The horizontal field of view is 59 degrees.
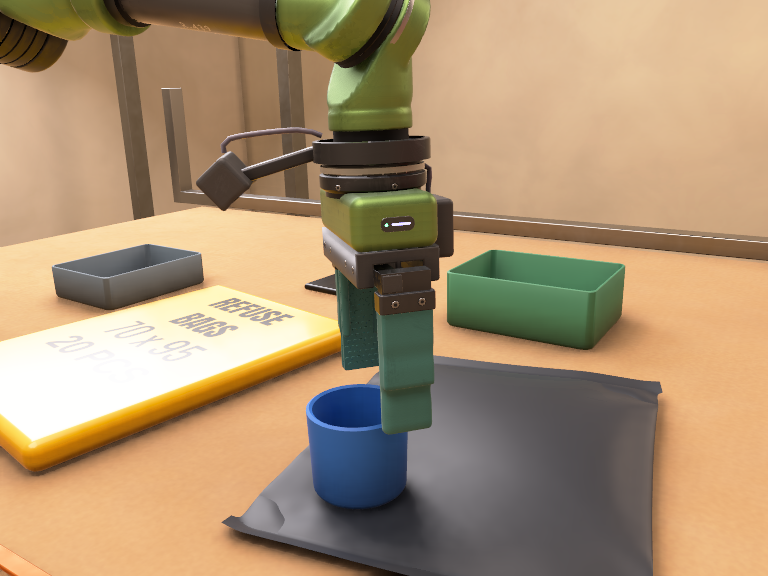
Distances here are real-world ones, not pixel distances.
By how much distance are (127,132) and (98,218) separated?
1.631 ft

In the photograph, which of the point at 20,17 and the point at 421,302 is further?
the point at 20,17

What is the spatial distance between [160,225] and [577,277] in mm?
942

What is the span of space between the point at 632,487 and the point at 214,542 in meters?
0.27

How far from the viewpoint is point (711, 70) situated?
2.08m

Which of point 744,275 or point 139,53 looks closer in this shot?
point 744,275

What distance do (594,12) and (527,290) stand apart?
6.056ft

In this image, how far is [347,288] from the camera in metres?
0.46

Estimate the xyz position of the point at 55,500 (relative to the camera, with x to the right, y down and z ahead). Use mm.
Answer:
(-225, 146, 462)

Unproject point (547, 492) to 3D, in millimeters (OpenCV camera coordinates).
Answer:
(103, 129, 425)

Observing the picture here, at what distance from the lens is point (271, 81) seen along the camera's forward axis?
3.02m

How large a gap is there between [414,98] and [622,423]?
231.7 centimetres

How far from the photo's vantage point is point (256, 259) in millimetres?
1113

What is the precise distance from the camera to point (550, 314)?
704mm

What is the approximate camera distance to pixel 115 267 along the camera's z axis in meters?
1.00

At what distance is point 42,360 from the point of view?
63.9 cm

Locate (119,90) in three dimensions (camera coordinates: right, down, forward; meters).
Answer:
(-0.868, -0.648, 2.210)

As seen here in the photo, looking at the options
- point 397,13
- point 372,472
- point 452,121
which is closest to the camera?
point 397,13

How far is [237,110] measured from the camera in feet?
10.25

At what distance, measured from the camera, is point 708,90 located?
6.889ft

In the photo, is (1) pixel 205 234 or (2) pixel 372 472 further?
(1) pixel 205 234

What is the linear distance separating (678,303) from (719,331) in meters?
0.10

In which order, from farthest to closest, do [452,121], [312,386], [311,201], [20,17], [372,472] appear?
[452,121], [311,201], [312,386], [20,17], [372,472]
